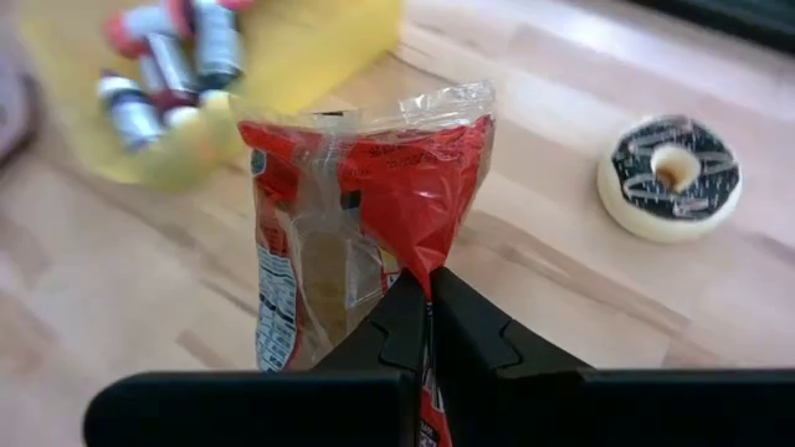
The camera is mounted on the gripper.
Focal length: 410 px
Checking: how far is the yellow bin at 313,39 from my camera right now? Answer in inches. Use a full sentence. The yellow bin at 313,39 is at a depth of 10.9 in.
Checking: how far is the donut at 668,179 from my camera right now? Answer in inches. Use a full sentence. The donut at 668,179 is at a depth of 10.1 in.
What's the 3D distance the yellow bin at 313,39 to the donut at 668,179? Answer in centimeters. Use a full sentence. The distance from the yellow bin at 313,39 to the donut at 668,179 is 25.3 cm.
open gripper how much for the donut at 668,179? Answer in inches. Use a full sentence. The estimated width of the donut at 668,179 is 3.1 in.
